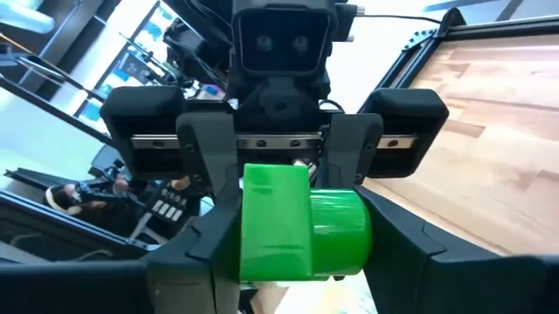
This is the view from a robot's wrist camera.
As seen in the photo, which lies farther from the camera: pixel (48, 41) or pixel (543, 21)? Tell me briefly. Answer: pixel (48, 41)
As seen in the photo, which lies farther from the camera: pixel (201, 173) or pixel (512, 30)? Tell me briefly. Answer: pixel (512, 30)
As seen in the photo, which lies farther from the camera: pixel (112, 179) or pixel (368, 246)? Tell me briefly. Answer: pixel (112, 179)
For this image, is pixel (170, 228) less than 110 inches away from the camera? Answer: yes
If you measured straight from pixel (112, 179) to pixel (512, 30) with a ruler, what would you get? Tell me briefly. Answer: 72.0 inches
